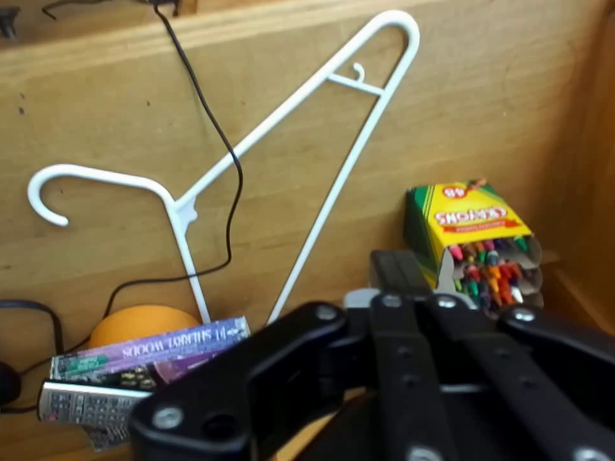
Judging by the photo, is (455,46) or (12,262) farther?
(12,262)

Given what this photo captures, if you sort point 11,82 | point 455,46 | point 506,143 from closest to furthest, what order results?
point 11,82 → point 455,46 → point 506,143

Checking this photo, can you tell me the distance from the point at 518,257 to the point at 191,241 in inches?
10.96

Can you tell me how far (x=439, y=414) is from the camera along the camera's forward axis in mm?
78

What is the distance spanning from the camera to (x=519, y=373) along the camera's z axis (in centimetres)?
9.1

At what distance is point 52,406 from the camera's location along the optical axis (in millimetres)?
388

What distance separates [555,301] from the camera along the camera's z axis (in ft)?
1.673

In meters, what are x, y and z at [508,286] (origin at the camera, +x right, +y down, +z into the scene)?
(0.161, 0.045, 0.378)

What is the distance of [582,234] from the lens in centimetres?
47.3

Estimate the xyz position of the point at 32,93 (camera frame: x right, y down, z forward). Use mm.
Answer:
(-192, -96, 328)

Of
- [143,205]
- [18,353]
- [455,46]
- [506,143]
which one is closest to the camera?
[455,46]

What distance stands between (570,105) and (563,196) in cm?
10.0

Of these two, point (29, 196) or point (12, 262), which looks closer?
point (29, 196)

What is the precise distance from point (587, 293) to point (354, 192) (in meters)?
0.262

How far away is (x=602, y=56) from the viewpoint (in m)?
0.387

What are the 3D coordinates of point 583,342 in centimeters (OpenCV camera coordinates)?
(6.4, 2.6, 10.9)

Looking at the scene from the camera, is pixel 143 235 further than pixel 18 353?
No

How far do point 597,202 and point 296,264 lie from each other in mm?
288

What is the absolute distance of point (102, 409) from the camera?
15.63 inches

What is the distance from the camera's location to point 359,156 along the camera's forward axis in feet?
1.330

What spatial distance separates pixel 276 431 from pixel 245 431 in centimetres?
2.1

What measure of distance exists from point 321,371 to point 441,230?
11.27 inches

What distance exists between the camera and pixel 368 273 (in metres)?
0.492
